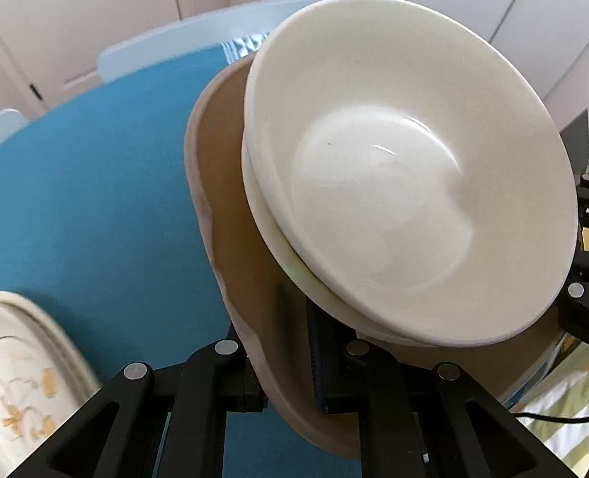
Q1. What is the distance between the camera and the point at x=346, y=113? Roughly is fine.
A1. ~11 centimetres

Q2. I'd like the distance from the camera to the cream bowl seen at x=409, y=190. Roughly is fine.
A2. ~11 centimetres

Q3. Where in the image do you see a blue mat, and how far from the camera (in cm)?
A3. x=90, y=210, 17 centimetres

